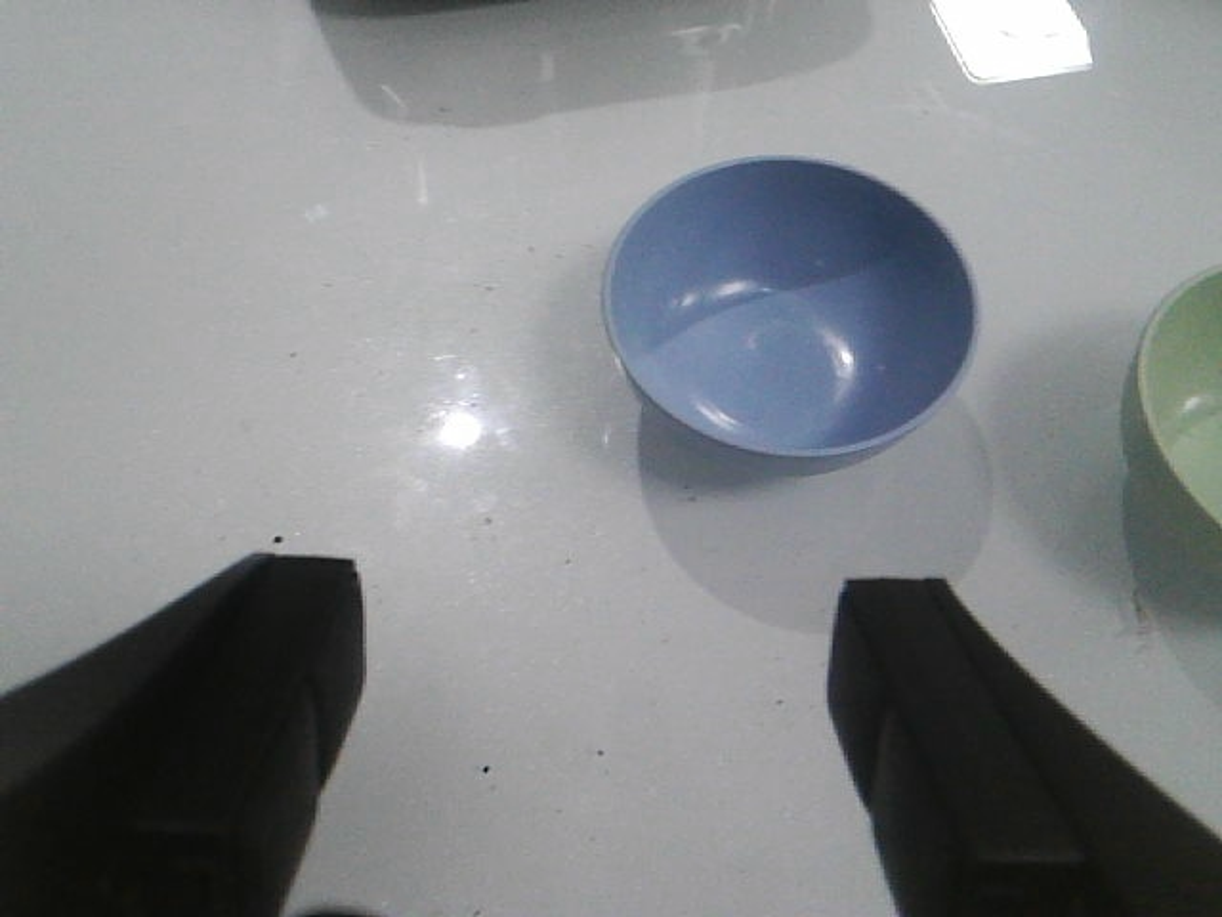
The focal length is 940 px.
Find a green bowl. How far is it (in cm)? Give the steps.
Location: (1173, 390)
Edges: (1172, 291), (1172, 533)
Apparent size = 533 - 291 = 242 px
True size ≈ 8.5 cm
Depth = focal length × true size / apparent size = 940 × 8.5 / 242 = 33.0 cm
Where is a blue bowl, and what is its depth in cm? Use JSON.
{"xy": [791, 304], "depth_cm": 39.5}
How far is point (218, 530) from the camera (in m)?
0.35
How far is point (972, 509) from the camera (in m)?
0.35
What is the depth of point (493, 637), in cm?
33.1
